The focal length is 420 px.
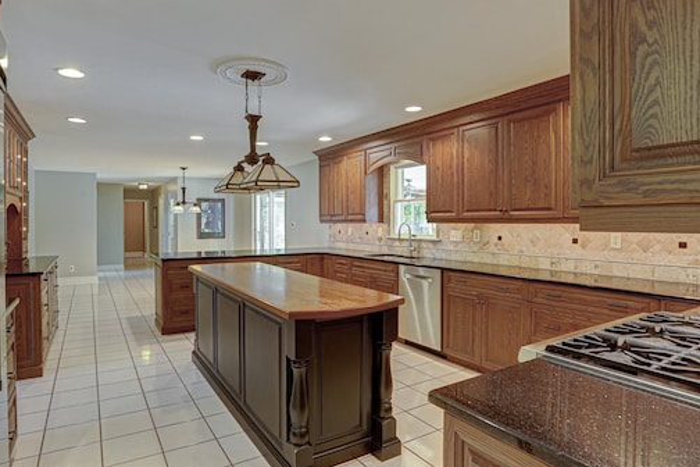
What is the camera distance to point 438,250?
484 cm

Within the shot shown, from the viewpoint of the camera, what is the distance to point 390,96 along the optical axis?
366 cm

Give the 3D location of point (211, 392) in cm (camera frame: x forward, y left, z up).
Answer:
(315, 106, -121)

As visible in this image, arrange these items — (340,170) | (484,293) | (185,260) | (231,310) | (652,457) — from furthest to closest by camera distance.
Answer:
1. (340,170)
2. (185,260)
3. (484,293)
4. (231,310)
5. (652,457)

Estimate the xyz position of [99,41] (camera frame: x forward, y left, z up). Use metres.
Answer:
(2.37, 1.48, 1.14)

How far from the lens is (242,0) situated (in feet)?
6.58

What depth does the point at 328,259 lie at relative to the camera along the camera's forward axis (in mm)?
5692

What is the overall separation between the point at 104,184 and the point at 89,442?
10.5 meters

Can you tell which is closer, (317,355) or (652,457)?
(652,457)

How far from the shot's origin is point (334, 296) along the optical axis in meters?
2.42

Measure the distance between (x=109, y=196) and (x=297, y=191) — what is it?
650 cm

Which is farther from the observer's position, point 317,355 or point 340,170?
point 340,170

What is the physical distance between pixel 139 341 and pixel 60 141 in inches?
114

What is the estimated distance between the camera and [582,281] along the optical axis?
10.0ft

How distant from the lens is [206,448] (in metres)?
2.39

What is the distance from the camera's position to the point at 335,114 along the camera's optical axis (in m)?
4.25

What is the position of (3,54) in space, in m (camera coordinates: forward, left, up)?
(1.42, 1.24, 0.64)

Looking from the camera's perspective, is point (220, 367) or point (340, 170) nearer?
point (220, 367)

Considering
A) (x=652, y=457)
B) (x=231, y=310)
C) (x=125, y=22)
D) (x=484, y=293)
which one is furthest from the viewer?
(x=484, y=293)

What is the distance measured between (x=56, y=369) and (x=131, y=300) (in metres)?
3.16

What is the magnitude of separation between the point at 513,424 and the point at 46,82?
3759 millimetres

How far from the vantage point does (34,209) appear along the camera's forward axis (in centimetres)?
770

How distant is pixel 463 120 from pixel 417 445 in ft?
9.62
